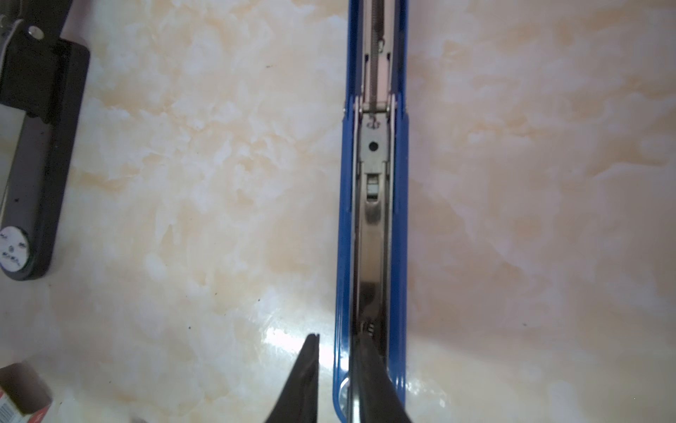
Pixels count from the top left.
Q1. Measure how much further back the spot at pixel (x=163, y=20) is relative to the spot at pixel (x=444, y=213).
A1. 1.1 in

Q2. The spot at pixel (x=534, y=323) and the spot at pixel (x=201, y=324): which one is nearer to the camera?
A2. the spot at pixel (x=534, y=323)

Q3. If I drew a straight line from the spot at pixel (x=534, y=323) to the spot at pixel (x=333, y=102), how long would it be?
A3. 5.5 in

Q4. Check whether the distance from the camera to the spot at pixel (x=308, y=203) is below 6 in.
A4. yes

